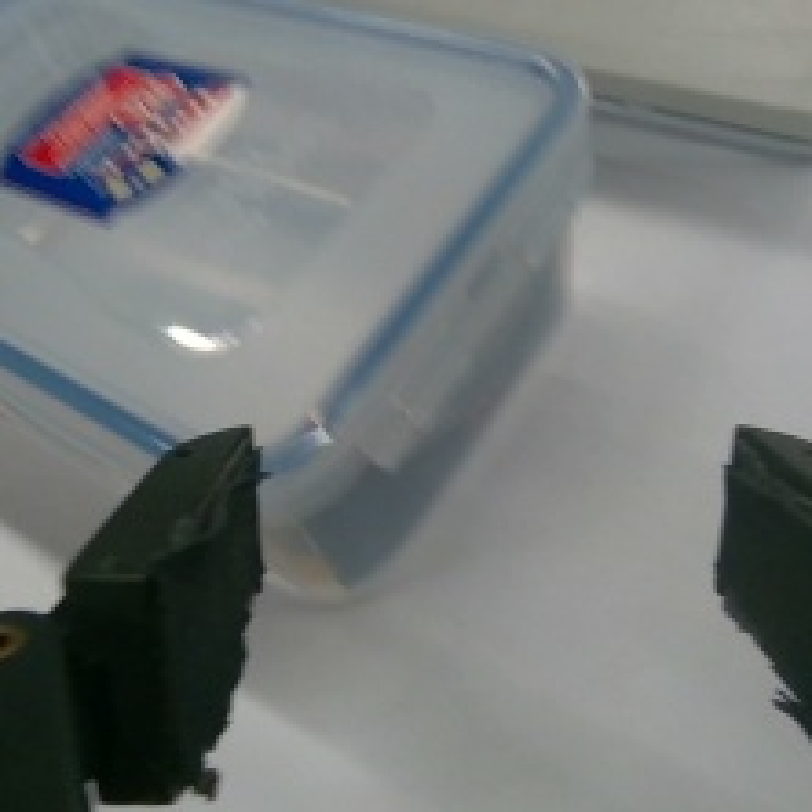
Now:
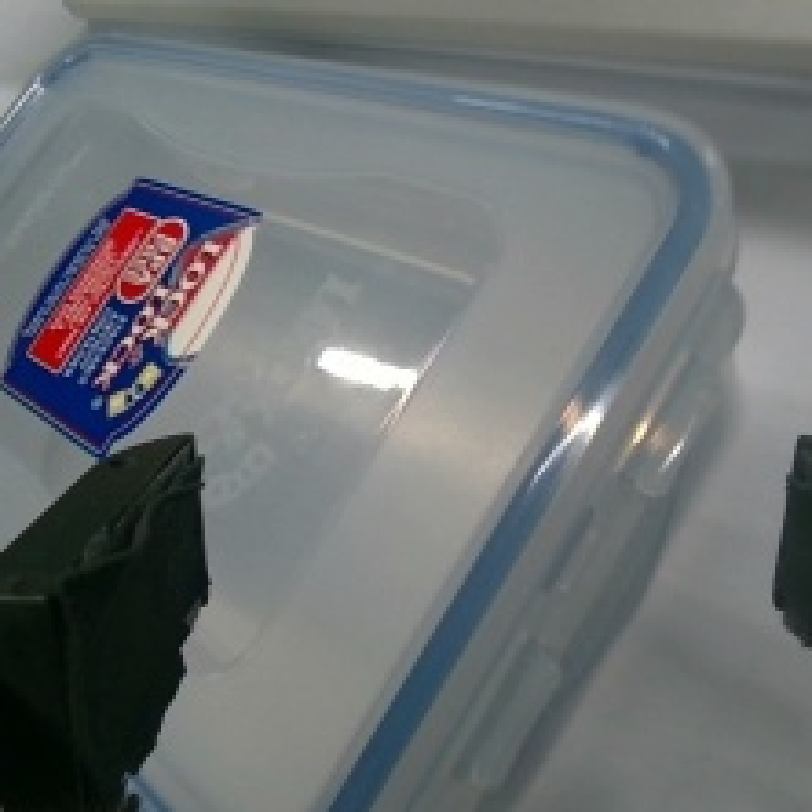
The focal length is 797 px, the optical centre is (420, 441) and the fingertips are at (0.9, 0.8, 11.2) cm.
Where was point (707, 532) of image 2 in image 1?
[549, 382]
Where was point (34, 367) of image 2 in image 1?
[29, 165]
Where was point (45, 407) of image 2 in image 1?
[41, 190]
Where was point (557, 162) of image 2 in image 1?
[476, 74]
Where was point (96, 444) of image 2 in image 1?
[100, 218]
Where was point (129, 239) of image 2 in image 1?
[123, 85]
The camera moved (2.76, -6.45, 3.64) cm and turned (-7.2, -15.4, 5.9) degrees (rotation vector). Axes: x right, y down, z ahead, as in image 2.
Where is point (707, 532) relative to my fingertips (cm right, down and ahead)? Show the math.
Same point in image 1: (549, 382)
Lens distortion: small
Corrected for the turn = (549, 382) rotated by (7.2, 15.4, -5.9) degrees = (776, 244)
Disparity in y = 244 - 532 = -288 px
Pixels from centre = 244 - 441 = -197 px
Depth = (focal length × move down - pixels from centre × move ahead) / disparity = (797 × (-6.45) - (-197) × 3.64) / (-288) = (-5140.65 - (-717.08)) / (-288) = -4423.57 / (-288) = 15.4 cm
Right of the camera = (x - centre x) × depth / focal length = (707 - 420) × 15.4 / 797 = 5.5 cm
Down from the camera = (y - centre y) × depth / focal length = (532 - 441) × 15.4 / 797 = 1.8 cm
From the fingertips = (right, down, depth) - fingertips = (5.5, 1.8, 15.4) - (0.9, 0.8, 11.2) = (4.6, 1.0, 4.2) cm
Is that point where the fingertips would close? no
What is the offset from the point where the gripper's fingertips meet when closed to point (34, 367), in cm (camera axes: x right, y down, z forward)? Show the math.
Same point in image 1: (29, 165)
Lens distortion: small
Corrected for the turn = (29, 165) rotated by (7.2, 15.4, -5.9) degrees = (228, 109)
Disparity in y = 109 - 367 = -258 px
Pixels from centre = 109 - 441 = -332 px
Depth = (focal length × move down - pixels from centre × move ahead) / disparity = (797 × (-6.45) - (-332) × 3.64) / (-258) = (-5140.65 - (-1208.48)) / (-258) = -3932.17 / (-258) = 15.2 cm
Right of the camera = (x - centre x) × depth / focal length = (34 - 420) × 15.2 / 797 = -7.4 cm
Down from the camera = (y - centre y) × depth / focal length = (367 - 441) × 15.2 / 797 = -1.4 cm
From the fingertips = (right, down, depth) - fingertips = (-7.4, -1.4, 15.2) - (0.9, 0.8, 11.2) = (-8.3, -2.2, 4.0) cm
Is that point where the fingertips would close? no
